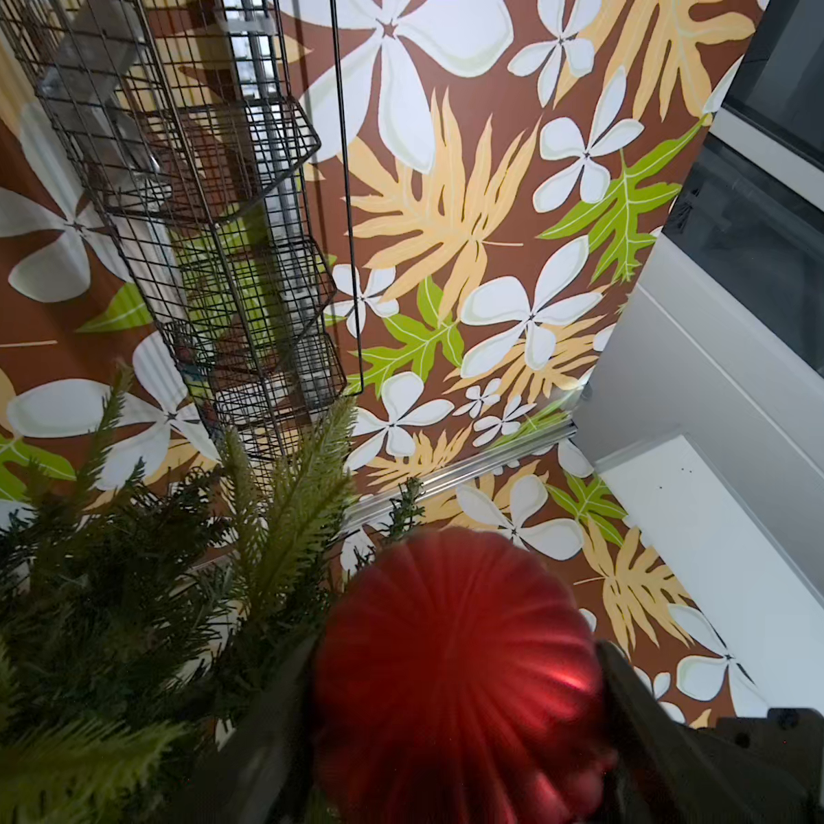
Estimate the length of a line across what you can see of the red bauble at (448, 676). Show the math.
True size: about 4.7 cm
Edge pixels: (314, 676), (601, 676)
Size in pixels = 601 - 314 = 287 px
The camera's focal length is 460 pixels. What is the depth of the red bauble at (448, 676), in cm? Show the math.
Distance = focal length * true size / size in pixels = 460 * 4.7 / 287 = 7.5 cm
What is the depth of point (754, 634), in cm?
85.3
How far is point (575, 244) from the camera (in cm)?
63.8
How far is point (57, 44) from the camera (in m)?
0.204
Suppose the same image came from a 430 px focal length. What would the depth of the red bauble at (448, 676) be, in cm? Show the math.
Distance = focal length * true size / size in pixels = 430 * 4.7 / 287 = 7.0 cm
